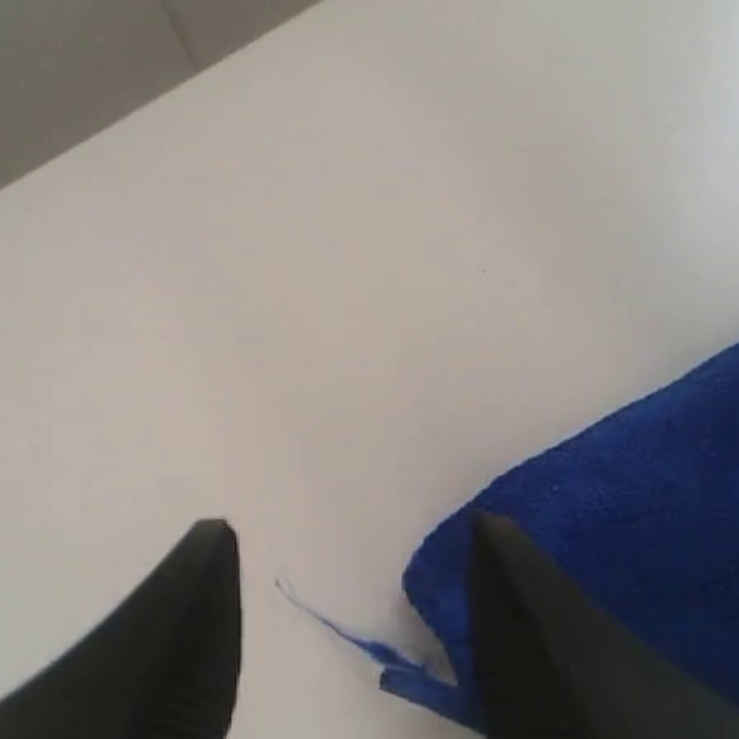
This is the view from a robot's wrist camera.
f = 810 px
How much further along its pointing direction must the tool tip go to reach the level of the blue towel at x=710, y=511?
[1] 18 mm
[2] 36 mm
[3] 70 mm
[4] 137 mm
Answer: [3]
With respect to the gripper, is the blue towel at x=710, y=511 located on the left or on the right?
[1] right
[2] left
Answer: [1]
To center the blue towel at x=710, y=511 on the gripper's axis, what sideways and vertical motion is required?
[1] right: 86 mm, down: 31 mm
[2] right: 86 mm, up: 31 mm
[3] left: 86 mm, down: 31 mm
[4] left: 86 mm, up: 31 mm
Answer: [1]
